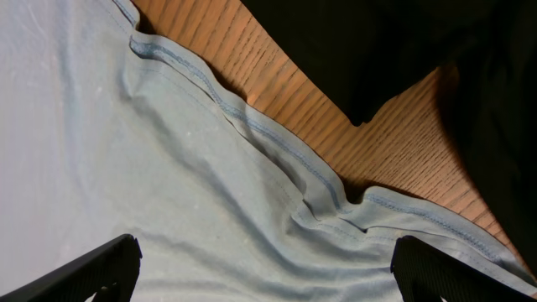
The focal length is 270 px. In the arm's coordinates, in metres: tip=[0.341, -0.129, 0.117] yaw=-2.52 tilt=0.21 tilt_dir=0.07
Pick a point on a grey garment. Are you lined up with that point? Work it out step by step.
Grey garment: pixel (143, 155)
Spot straight below the gripper: (294, 145)
Gap right in the image ≈ -0.133 m
Gap up in the image ≈ -0.018 m
Image right, in the arm's axes = (cos(yaw), sin(yaw)) = (cos(-2.52), sin(-2.52)) = (-0.813, -0.582)
Image up, in the arm's axes = (-sin(yaw), cos(yaw)) = (0.582, -0.813)
Move = gap right * image right + gap up * image up = -0.133 * (-0.813, -0.582) + (-0.018) * (0.582, -0.813) = (0.098, 0.092) m
Goal = tip + move = (0.341, -0.129) + (0.098, 0.092) = (0.439, -0.037) m
Distance to move = sqrt(0.098^2 + 0.092^2) = 0.134 m
Lined up (within 0.02 m)? 0.134 >= 0.02, so no
